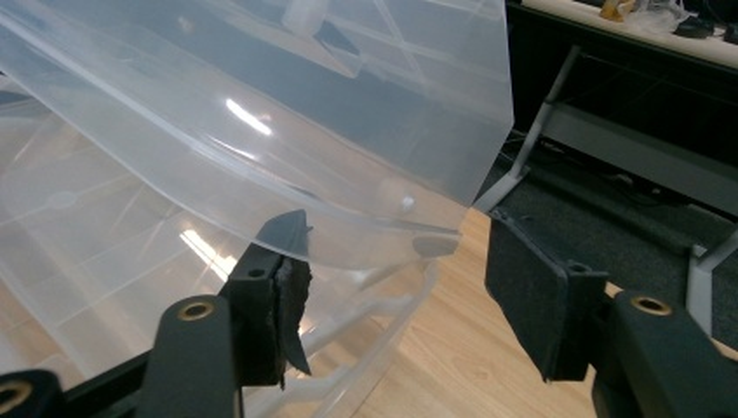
Pixel (x=733, y=169) vs pixel (x=618, y=230): is the first one farther from the camera? Yes or no?
no
Is pixel (x=545, y=18) nearer to the point the photo was taken from than pixel (x=660, y=213)? Yes or no?
yes
Which object lies further away from the lens, pixel (x=604, y=134) or pixel (x=425, y=331)?
pixel (x=604, y=134)
Pixel (x=604, y=134) and pixel (x=425, y=331): distance? Give it in feet.
4.6 feet
Let me check the distance from pixel (x=733, y=169) to pixel (x=545, y=18). Give it in feet.
3.0 feet
From this vantage point, how far off is pixel (x=707, y=54)? Give it in feet.
2.6 feet
